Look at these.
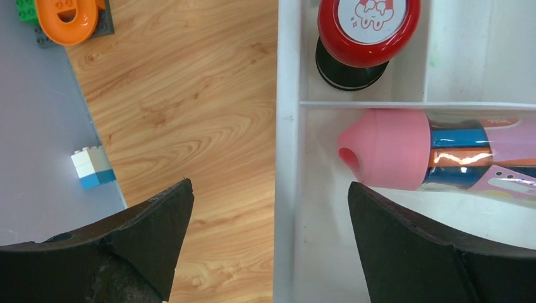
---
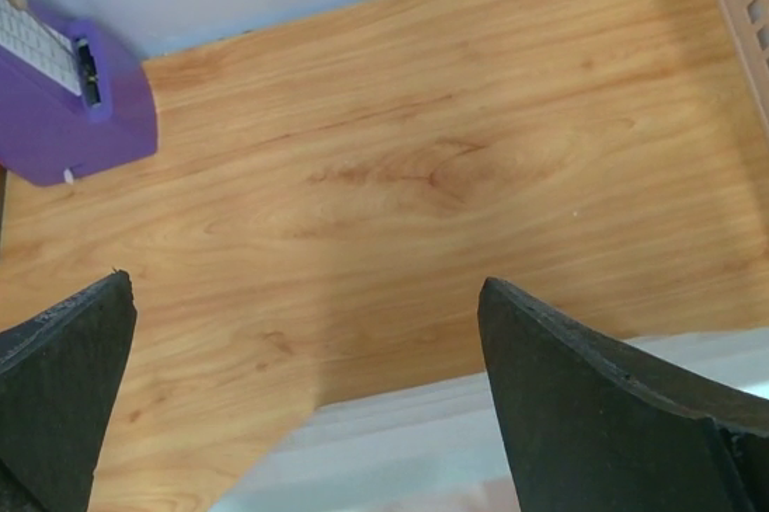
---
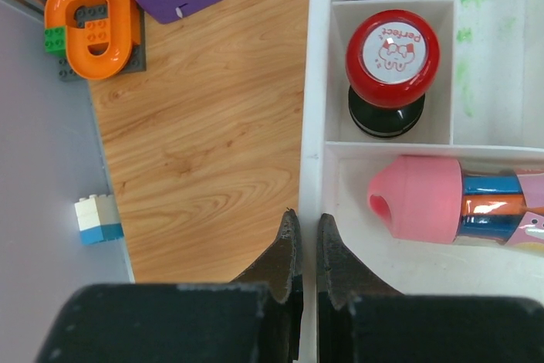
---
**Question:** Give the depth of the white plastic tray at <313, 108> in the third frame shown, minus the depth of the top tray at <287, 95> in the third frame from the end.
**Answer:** 25 millimeters

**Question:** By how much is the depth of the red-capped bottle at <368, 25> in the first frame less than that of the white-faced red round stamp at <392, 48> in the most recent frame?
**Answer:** 29 millimeters

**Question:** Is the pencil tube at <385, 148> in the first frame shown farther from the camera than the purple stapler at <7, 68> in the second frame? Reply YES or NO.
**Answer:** NO

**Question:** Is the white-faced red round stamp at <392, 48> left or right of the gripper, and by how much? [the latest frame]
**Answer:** 30 millimeters right

